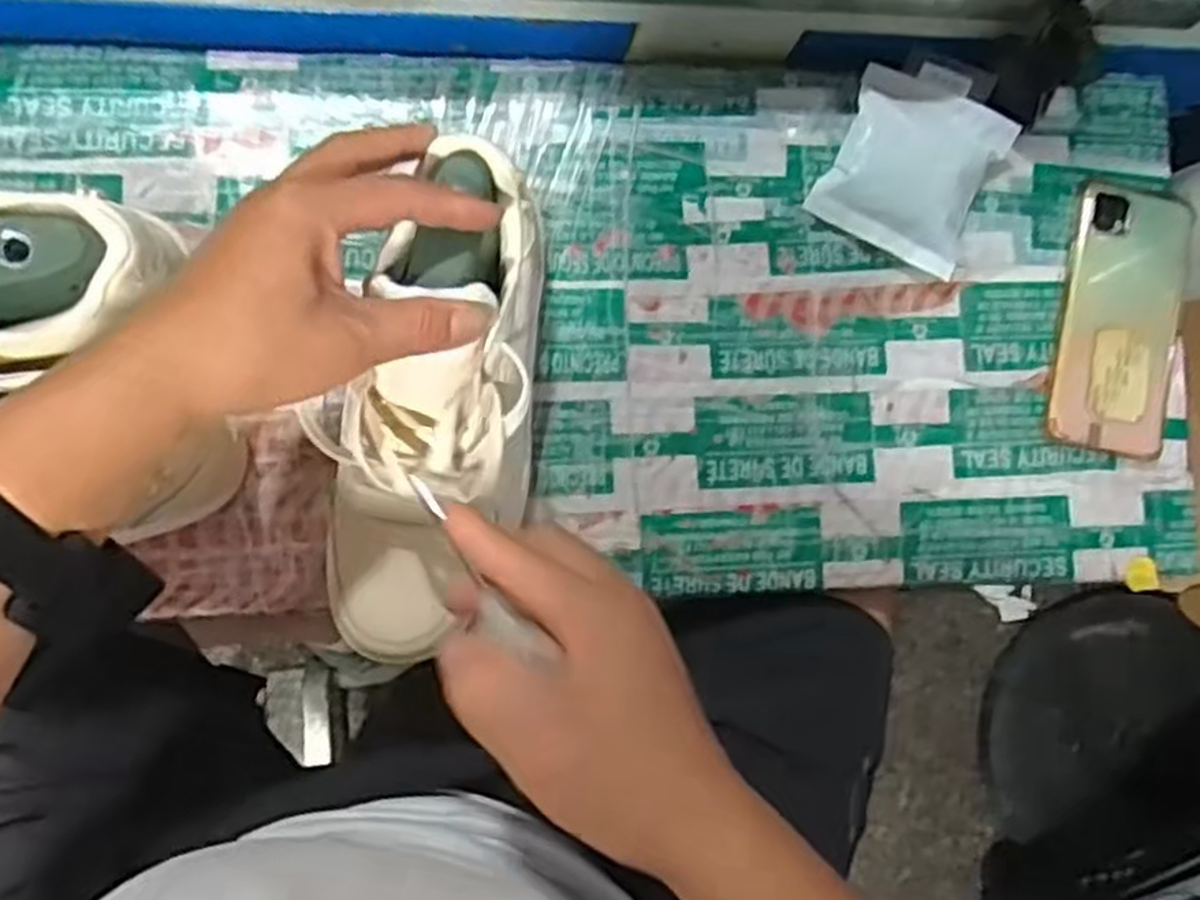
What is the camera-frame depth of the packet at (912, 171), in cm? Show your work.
Edge pixels: (953, 71), (872, 247)
Physical size across the line of sight ≈ 11.7 cm
Size in the image = √((953 - 872)² + (247 - 71)²) = 194 px
Focal length ≈ 980 px
Depth = focal length · physical size / size in the image = 980 · 11.7 / 194 = 59.1 cm
